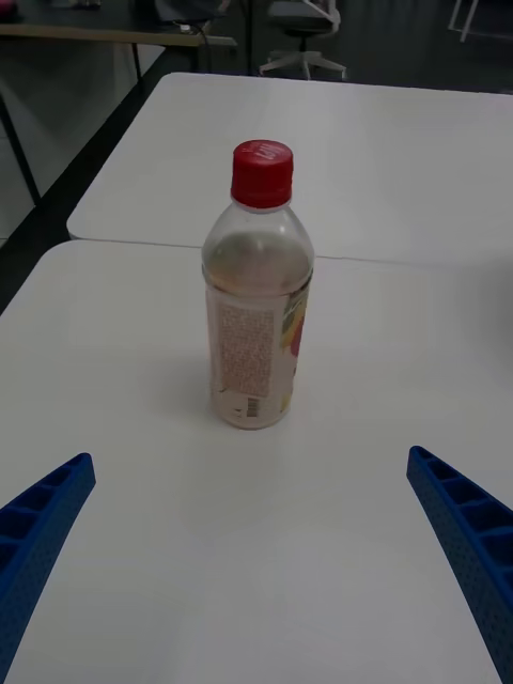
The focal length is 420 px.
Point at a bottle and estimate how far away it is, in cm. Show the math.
Location: (257, 267)
Endpoints: (206, 284), (308, 284)
Apparent size = 308 − 206 = 102 px
Physical size ≈ 5.9 cm
Distance = focal length × physical size ÷ apparent size = 420 × 5.9 ÷ 102 = 24.3 cm
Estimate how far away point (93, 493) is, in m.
0.302
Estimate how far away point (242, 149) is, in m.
0.207
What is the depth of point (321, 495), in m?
0.308
